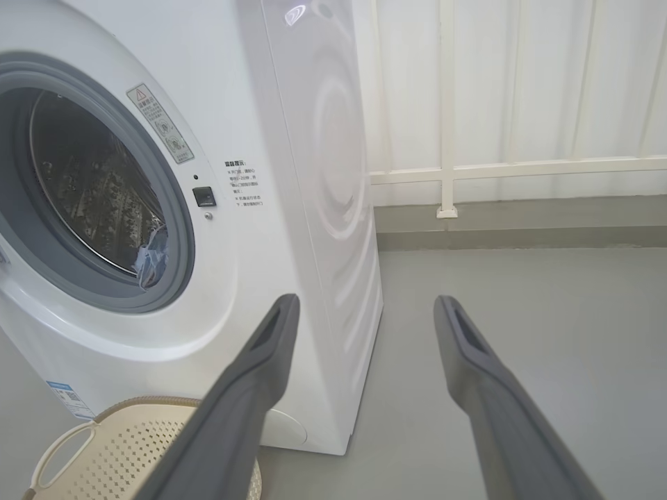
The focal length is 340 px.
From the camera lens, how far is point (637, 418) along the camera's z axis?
1.700 feet

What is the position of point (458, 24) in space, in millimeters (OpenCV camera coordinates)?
(382, -686, 1051)

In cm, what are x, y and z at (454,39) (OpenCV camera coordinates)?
(36.2, -63.0, 103.8)

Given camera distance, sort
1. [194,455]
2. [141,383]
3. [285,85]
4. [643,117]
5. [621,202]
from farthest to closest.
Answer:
[621,202] → [643,117] → [141,383] → [285,85] → [194,455]

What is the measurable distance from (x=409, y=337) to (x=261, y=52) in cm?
67.4

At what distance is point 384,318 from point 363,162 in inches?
16.26

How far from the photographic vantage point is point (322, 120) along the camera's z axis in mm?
475

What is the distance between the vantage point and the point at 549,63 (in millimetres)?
1022

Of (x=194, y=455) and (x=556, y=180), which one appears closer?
(x=194, y=455)

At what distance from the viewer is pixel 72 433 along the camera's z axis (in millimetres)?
520

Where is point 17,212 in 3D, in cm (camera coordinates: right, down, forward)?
(-46.9, -5.5, 52.8)

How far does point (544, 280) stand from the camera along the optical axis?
0.930m

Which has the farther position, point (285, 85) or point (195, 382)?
point (195, 382)

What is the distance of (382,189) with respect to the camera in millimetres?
1370

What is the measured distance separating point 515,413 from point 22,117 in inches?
26.57

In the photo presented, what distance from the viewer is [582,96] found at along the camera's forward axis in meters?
1.017

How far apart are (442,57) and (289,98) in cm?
88.2

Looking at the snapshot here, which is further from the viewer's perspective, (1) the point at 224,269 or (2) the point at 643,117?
(2) the point at 643,117

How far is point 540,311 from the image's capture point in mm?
816

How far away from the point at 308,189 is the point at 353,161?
0.237 meters

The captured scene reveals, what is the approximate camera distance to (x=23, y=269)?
550mm

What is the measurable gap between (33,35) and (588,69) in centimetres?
126.2

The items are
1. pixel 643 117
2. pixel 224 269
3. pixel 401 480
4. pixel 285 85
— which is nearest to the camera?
pixel 285 85
